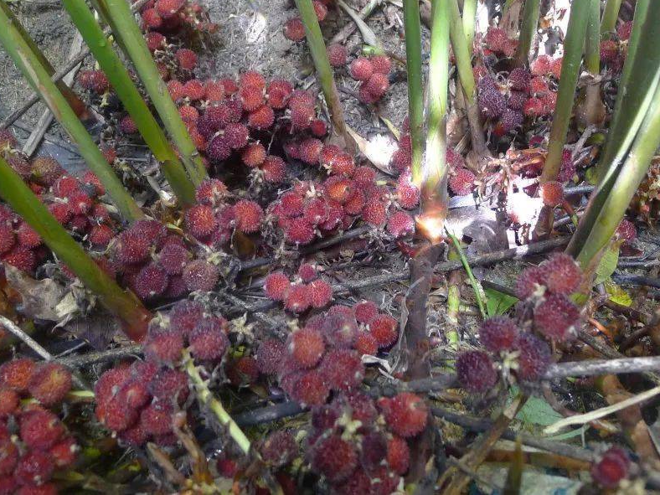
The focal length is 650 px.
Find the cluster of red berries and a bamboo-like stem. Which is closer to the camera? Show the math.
Cluster of red berries: at (160, 376), depth: about 27.6 cm
Bamboo-like stem: at (594, 28), depth: about 40.9 cm
Compare the depths: 27.6 < 40.9
Closer: cluster of red berries
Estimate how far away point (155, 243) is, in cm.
34.6
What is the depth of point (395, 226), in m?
0.379
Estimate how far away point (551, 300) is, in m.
0.263
